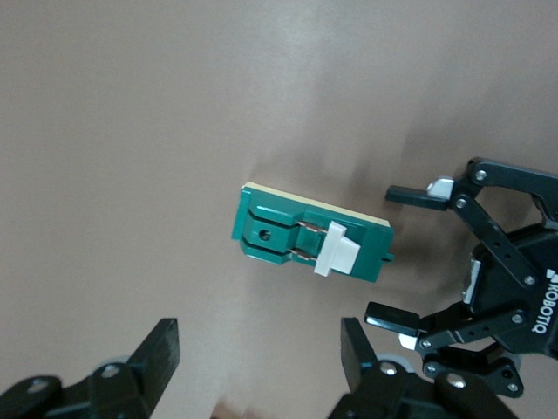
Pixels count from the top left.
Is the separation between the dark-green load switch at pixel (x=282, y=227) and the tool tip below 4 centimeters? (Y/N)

N.

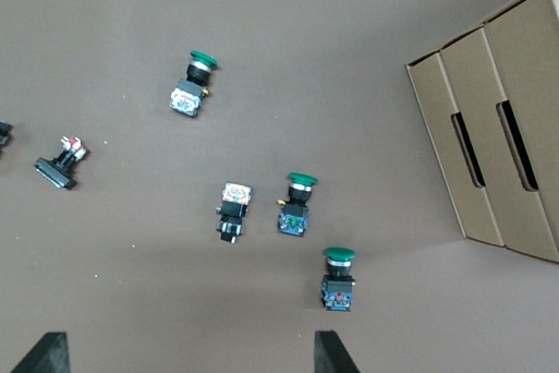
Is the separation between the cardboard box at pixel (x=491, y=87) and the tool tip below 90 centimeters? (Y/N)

Y.

